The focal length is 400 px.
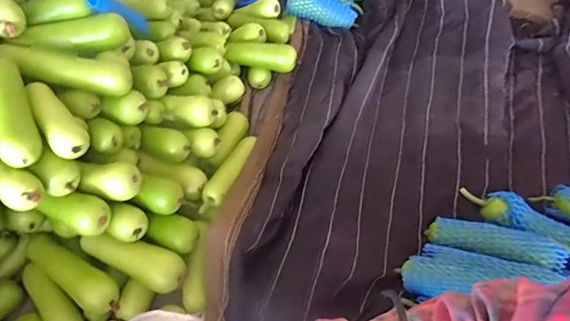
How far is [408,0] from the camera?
130.5 cm

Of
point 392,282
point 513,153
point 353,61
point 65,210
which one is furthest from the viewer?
point 353,61

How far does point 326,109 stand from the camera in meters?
1.013

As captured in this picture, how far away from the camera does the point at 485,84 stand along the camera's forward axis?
1047 millimetres

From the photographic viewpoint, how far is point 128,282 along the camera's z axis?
0.742 metres

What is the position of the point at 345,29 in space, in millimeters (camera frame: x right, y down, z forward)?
(174, -385, 1217)

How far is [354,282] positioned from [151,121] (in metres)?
0.551

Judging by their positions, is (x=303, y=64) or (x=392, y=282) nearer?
(x=392, y=282)

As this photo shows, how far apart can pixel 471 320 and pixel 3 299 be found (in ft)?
2.827

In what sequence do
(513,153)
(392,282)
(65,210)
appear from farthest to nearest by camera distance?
(513,153), (392,282), (65,210)

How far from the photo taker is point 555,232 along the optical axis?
827 millimetres

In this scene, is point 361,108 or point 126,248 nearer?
point 126,248

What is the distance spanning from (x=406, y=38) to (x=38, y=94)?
0.985 metres

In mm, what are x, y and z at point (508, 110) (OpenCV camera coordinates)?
(537, -120, 1038)

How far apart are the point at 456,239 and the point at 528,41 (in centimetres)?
66.5

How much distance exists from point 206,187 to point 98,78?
311 mm

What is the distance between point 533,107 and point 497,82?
0.336 feet

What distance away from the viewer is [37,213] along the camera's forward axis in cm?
73.8

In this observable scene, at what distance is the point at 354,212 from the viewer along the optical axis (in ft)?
2.876

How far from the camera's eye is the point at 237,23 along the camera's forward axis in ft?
3.952

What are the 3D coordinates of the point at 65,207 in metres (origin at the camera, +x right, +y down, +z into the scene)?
(-0.395, 0.084, 0.679)

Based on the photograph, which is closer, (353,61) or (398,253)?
(398,253)

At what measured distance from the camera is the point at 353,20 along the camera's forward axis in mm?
1256
